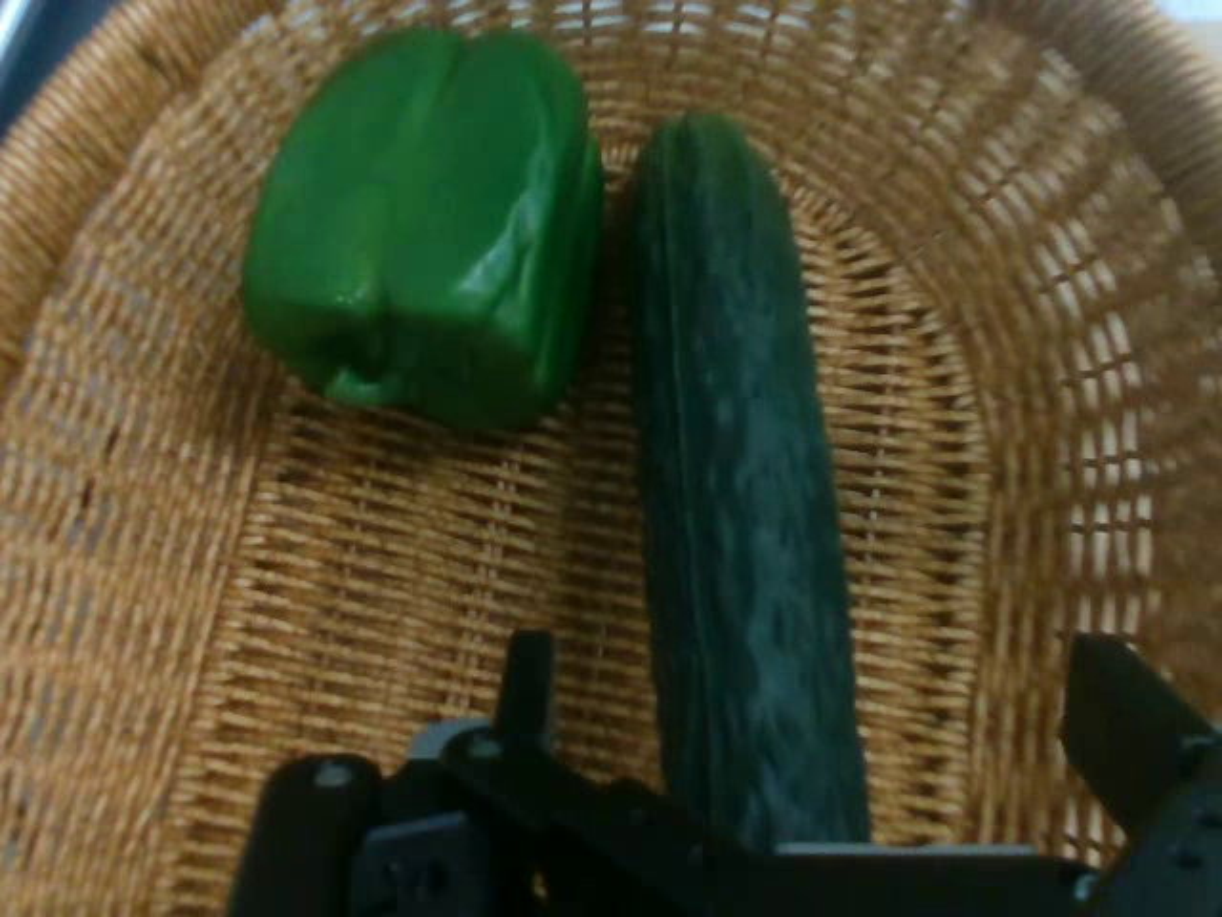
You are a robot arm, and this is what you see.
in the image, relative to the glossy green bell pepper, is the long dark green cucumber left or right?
right
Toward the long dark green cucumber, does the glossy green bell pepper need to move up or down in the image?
down
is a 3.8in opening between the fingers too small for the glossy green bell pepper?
nope
